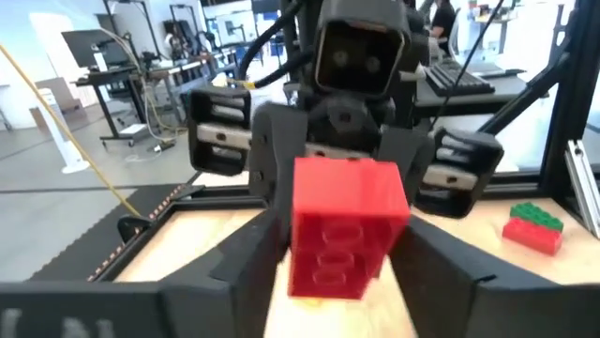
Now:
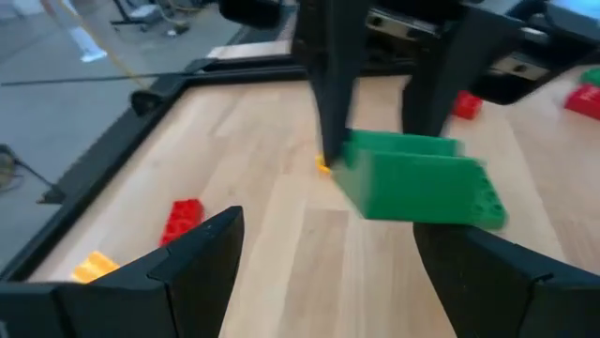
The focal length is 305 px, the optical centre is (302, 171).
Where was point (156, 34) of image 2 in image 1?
[142, 149]
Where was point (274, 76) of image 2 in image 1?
[256, 204]
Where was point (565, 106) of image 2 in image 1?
[503, 235]
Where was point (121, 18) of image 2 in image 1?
[111, 134]
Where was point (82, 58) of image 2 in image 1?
[64, 169]
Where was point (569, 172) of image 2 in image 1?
hidden
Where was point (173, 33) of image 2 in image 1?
[159, 149]
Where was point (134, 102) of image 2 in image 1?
[120, 226]
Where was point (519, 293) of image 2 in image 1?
on the gripper
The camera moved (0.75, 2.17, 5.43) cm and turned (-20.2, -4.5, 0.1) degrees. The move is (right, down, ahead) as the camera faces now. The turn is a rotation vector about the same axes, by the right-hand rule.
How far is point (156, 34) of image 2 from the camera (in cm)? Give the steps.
Same point in image 1: (142, 149)
Lens distortion: small
Corrected for the turn = (142, 149) rotated by (20.2, 4.5, -0.1) degrees = (158, 37)
Disparity in y = 37 - 34 = 3 px, too small to triangulate
Estimated depth ≈ 378.0 cm
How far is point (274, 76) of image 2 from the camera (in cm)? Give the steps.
Same point in image 1: (256, 204)
Lens distortion: small
Corrected for the turn = (256, 204) rotated by (20.2, 4.5, -0.1) degrees = (280, 95)
Disparity in y = 95 - 76 = 19 px
Pixels from centre = 95 - 171 = -76 px
Depth = (focal length · move down - pixels from centre · move ahead) / disparity = (305 · 2.17 - (-76) · 5.43) / 19 = (661.85 - (-412.68)) / 19 = 1074.53 / 19 = 56.6 cm
